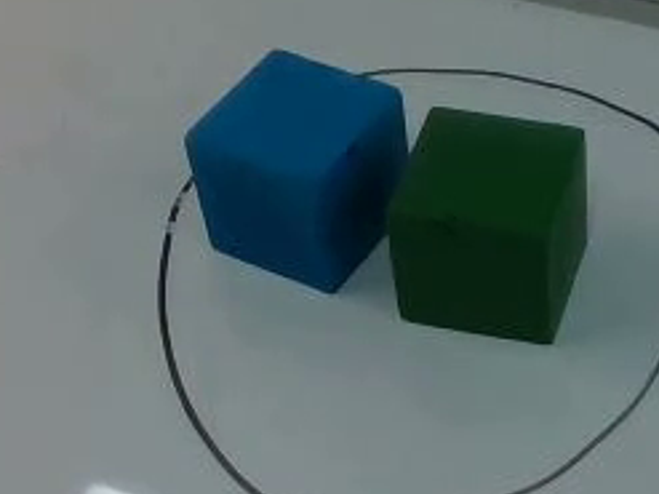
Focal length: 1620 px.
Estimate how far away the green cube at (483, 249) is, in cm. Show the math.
True size: about 6.7 cm
Endpoints: (471, 331), (504, 115)
Apparent size = sqrt((504 - 471)^2 + (331 - 115)^2) = 219 px
Distance = focal length * true size / apparent size = 1620 * 6.7 / 219 = 49.6 cm
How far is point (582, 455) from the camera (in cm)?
47.3
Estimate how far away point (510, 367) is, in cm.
49.7
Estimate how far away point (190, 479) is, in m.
0.473
